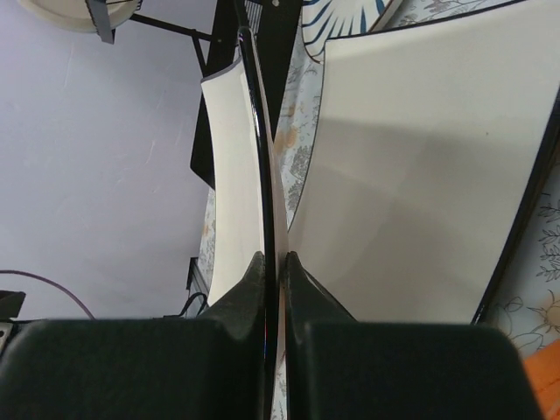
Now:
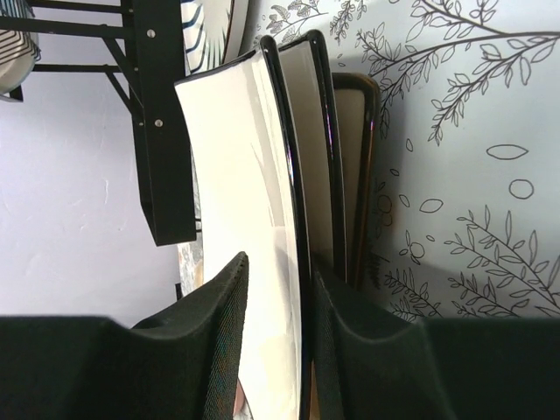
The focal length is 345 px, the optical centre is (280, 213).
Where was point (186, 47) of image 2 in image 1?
[303, 22]
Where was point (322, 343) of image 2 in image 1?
on the gripper
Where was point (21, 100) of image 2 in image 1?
[113, 42]
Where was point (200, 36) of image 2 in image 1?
[322, 14]
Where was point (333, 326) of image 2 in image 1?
on the gripper
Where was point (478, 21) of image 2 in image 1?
out of view
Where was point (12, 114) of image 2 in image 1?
[85, 57]
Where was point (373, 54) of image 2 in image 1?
out of view
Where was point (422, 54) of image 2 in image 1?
out of view
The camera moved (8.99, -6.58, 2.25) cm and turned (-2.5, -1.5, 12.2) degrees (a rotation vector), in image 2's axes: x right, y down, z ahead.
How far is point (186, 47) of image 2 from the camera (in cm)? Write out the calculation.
Same point in image 1: (303, 22)
Lens distortion: small
Corrected for the turn = (303, 22) rotated by (2.5, 1.5, -12.2) degrees = (269, 0)
Parallax in x = 269 - 186 = 83 px
Pixels from centre = 269 - 280 = -11 px
Depth = (focal length * move right - pixels from centre * move ahead) / parallax = (345 * 8.99 - (-11) * 2.25) / 83 = (3101.55 - (-24.75)) / 83 = 3126.3 / 83 = 37.7 cm
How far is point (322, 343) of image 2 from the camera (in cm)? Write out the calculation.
Same point in image 1: it moves with the camera, so can't triangulate
Depth ≈ 9.1 cm
